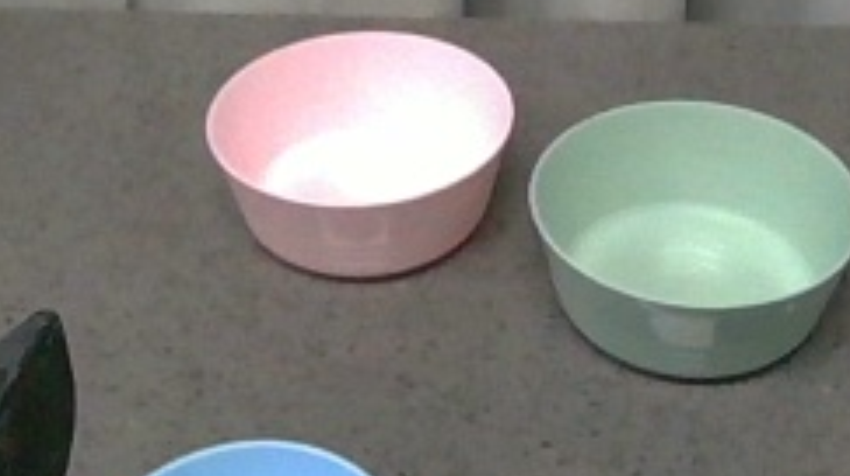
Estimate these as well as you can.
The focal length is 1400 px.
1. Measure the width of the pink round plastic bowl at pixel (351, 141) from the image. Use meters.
0.113 m
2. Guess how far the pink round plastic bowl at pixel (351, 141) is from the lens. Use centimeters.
60.1 cm
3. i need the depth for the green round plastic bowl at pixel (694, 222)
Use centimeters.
55.1 cm
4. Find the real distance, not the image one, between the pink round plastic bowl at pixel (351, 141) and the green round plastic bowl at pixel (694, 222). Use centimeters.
15.2 cm
